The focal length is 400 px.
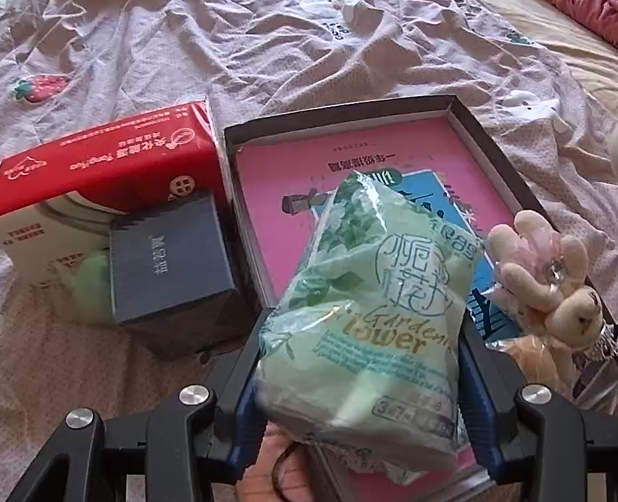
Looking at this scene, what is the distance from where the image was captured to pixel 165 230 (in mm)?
232

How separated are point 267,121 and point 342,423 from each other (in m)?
0.280

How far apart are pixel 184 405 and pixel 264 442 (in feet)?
0.489

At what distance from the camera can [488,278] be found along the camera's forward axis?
0.280m

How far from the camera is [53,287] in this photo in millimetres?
269

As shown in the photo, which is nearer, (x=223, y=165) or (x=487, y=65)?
(x=223, y=165)

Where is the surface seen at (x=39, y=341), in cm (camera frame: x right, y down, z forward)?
(-20.3, 7.1, 24.6)

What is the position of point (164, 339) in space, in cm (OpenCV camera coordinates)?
(-9.0, 5.5, 23.2)

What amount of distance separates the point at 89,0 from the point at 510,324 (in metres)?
0.674

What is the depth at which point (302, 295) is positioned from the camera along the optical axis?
3.93 inches

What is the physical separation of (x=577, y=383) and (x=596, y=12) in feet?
2.413

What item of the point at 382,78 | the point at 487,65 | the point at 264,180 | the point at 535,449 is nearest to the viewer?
the point at 535,449

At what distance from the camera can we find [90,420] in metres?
0.073

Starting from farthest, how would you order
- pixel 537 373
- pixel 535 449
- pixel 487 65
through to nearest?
1. pixel 487 65
2. pixel 537 373
3. pixel 535 449

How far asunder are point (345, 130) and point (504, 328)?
21.5cm

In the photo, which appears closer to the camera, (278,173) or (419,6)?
(278,173)

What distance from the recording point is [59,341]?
9.77 inches

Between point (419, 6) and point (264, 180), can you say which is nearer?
point (264, 180)

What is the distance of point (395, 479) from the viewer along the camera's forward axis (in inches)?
7.24

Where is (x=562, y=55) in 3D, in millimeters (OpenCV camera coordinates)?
(401, -314, 494)

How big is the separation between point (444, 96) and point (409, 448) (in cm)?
34.7

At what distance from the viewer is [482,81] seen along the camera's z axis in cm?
40.9

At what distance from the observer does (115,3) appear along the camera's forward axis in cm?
47.1
